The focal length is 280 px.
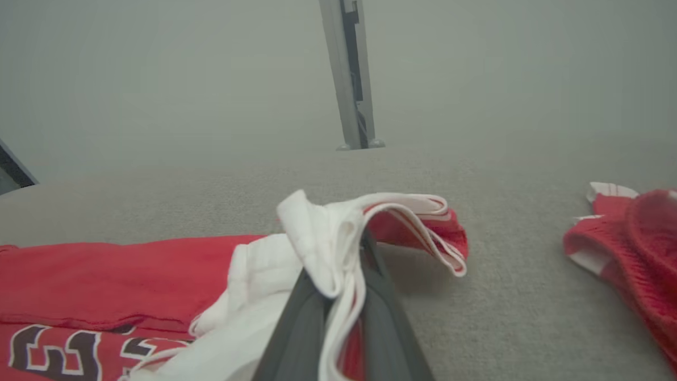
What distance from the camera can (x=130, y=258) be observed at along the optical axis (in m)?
0.20

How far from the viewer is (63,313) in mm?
168

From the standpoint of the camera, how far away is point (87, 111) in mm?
698

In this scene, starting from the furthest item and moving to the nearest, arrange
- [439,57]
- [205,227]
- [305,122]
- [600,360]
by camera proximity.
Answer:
[305,122] → [439,57] → [205,227] → [600,360]

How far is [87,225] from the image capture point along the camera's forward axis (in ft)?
0.97

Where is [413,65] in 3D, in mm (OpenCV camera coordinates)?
(145, -242, 556)

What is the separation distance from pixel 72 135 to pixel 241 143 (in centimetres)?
47.5

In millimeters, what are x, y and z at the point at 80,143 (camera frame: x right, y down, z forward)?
(-701, -127, 754)

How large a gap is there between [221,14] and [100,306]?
565 millimetres

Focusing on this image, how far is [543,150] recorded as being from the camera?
27.8cm

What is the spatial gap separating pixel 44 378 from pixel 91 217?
0.728ft

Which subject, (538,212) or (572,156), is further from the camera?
(572,156)

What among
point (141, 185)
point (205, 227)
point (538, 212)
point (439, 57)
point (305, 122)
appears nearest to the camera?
point (538, 212)

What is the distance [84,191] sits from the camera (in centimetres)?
39.3

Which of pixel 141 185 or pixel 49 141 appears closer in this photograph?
pixel 141 185

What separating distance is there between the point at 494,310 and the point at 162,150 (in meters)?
0.82

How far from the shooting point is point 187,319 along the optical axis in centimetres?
15.5

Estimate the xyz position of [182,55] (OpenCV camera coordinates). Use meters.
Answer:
(-0.327, -0.283, 0.602)

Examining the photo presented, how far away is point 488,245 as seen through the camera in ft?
0.59

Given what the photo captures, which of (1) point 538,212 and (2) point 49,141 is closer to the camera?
(1) point 538,212

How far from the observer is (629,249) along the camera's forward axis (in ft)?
0.44

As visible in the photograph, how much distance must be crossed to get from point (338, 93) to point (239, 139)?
27.0 centimetres

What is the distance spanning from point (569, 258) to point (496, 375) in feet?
0.31
